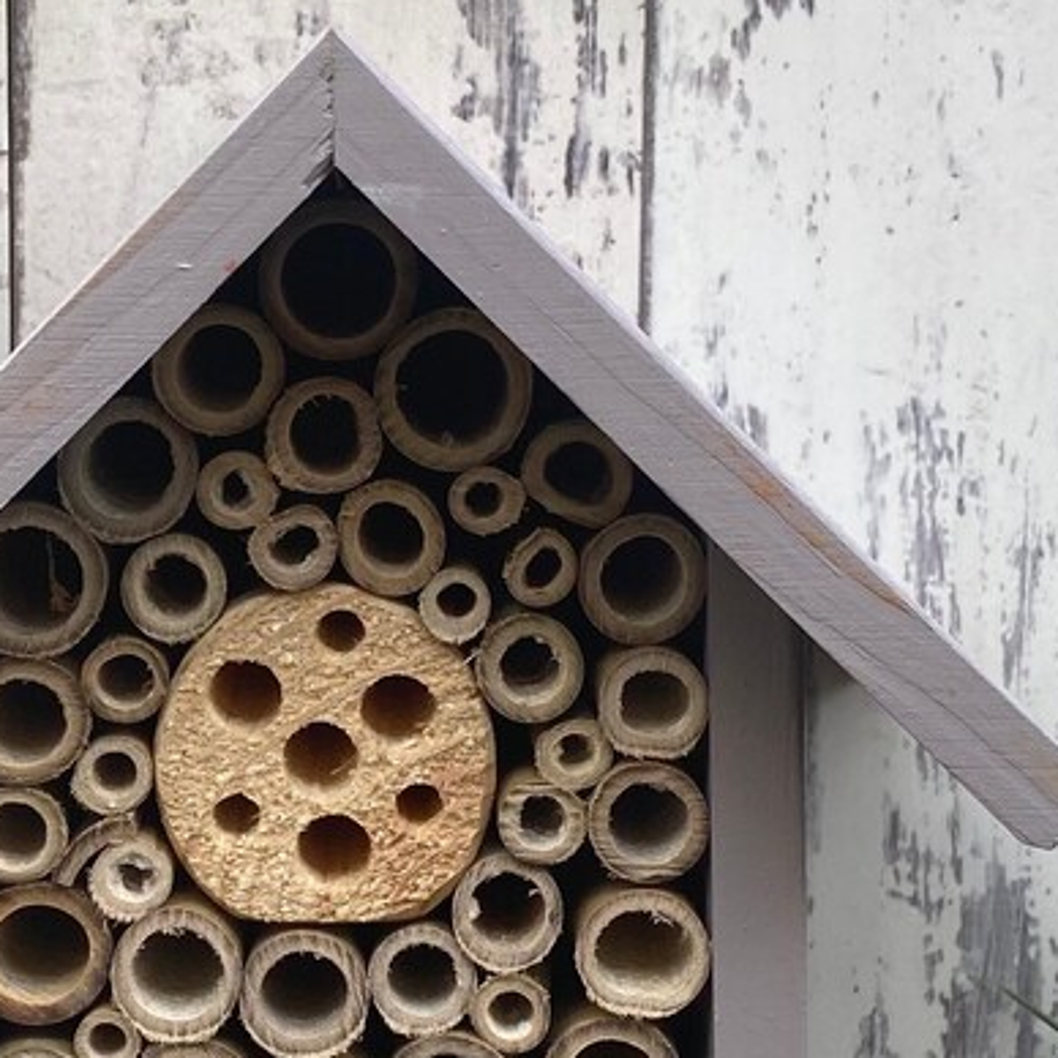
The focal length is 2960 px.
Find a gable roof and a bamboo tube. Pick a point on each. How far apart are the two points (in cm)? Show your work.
Gable roof: at (162, 295), depth ≈ 35.8 cm
Bamboo tube: at (454, 391), depth ≈ 40.7 cm
Difference in the image plane ≈ 3.7 cm
Depth difference = 40.7 − 35.8 = 4.9 cm
Distance = √(difference in the image plane² + depth difference²) = √(3.7² + 4.9²) = 6.1 cm
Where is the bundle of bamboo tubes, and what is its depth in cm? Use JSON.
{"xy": [328, 751], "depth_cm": 39.0}
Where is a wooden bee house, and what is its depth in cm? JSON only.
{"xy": [339, 748], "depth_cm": 39.0}
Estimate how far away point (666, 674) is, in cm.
38.9
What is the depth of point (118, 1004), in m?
0.386
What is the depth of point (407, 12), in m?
0.455
